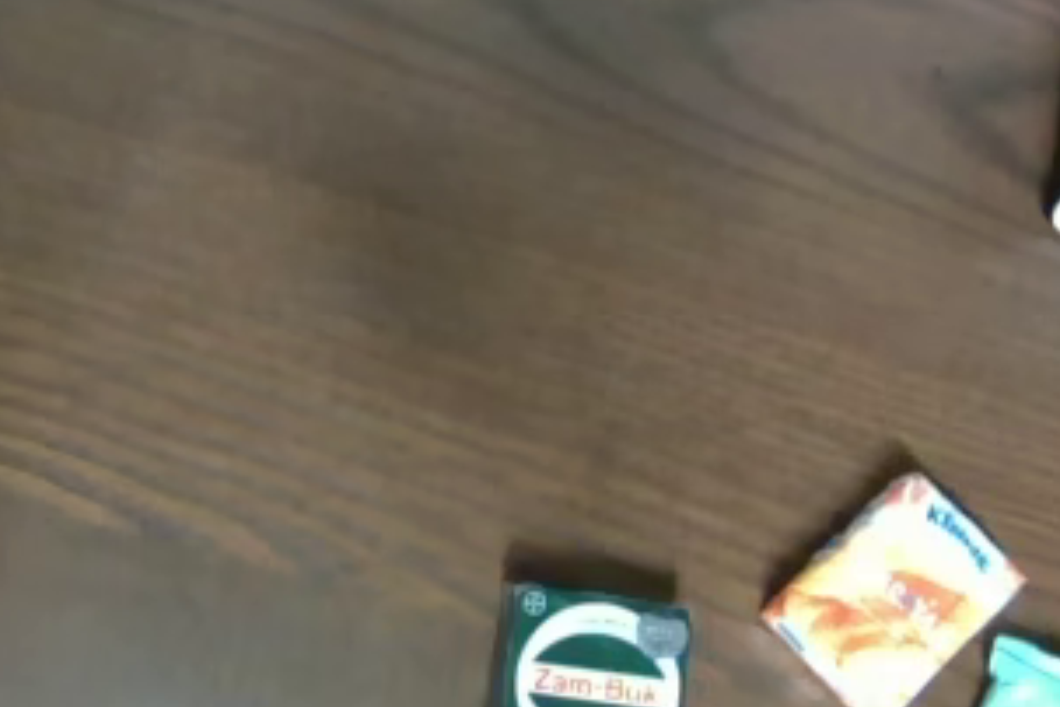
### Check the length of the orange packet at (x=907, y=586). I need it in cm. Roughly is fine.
8 cm

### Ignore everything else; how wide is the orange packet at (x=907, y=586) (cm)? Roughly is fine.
5 cm

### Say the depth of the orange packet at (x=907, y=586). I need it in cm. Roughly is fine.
39 cm

